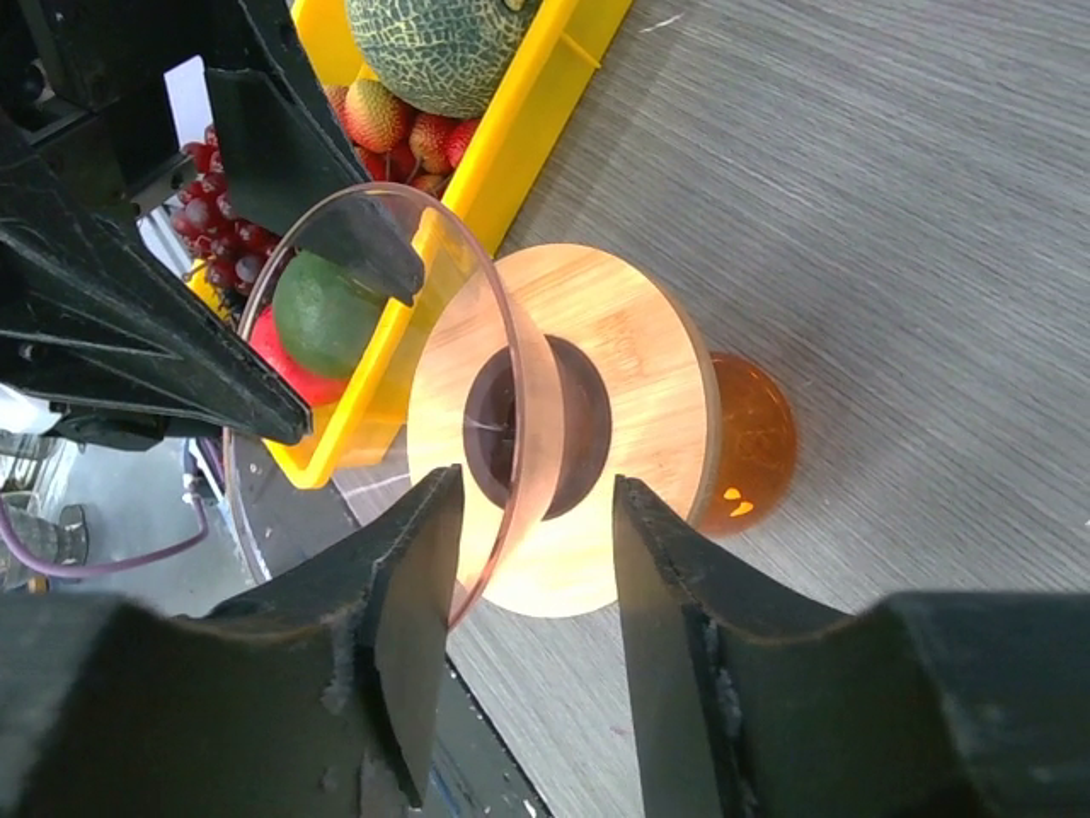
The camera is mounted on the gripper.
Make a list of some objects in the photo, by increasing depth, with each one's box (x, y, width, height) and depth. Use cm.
- round wooden lid: [407, 245, 313, 372]; 19.3 cm
- green avocado: [272, 251, 113, 127]; 20.3 cm
- green melon: [346, 0, 196, 119]; 33.3 cm
- yellow plastic crate: [266, 0, 366, 489]; 34.5 cm
- red strawberry: [445, 119, 35, 50]; 38.6 cm
- red strawberry: [409, 112, 49, 62]; 40.3 cm
- red strawberry: [410, 174, 38, 24]; 41.8 cm

